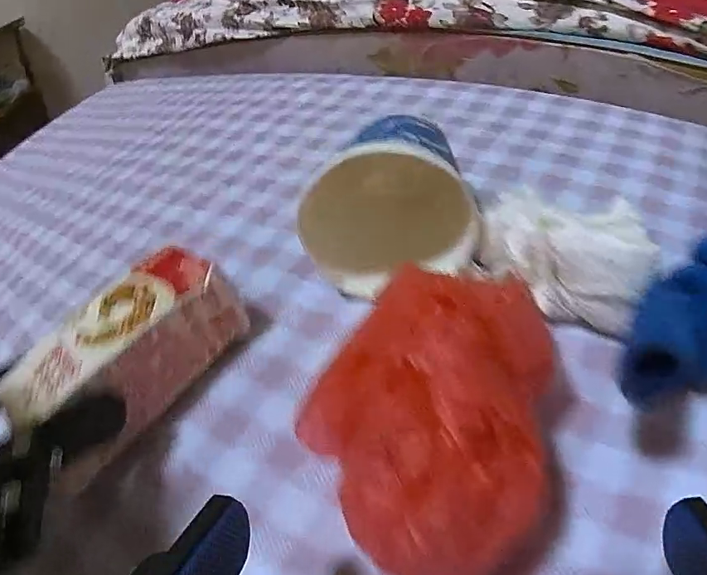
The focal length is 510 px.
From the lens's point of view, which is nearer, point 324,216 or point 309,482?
point 309,482

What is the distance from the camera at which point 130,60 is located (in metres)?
0.766

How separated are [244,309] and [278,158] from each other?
17.4 cm

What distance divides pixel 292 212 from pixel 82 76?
2248 millimetres

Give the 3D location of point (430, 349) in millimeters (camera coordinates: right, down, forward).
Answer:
(21, 17, 136)

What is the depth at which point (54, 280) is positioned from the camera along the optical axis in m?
0.308

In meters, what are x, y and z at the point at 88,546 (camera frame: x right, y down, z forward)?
(-0.108, 0.093, 0.160)

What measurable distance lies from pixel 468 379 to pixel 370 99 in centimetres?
33.5

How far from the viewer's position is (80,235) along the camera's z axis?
0.347 m

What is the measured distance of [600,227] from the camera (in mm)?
170

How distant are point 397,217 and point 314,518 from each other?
0.394ft

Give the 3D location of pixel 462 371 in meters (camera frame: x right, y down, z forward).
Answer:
(0.029, 0.022, 0.131)

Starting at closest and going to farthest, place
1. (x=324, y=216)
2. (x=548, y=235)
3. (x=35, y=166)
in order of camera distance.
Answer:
(x=548, y=235), (x=324, y=216), (x=35, y=166)

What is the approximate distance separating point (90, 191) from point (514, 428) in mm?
415

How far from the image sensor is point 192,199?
34.0 centimetres

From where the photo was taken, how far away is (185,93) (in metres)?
0.555

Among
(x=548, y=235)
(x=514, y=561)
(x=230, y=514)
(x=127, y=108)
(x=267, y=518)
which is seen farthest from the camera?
(x=127, y=108)

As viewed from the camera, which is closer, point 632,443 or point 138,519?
point 632,443

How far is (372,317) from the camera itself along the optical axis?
156 millimetres

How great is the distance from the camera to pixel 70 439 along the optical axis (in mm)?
152

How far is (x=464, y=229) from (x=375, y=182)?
0.135ft

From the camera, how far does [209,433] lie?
189mm

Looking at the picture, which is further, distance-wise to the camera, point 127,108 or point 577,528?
point 127,108
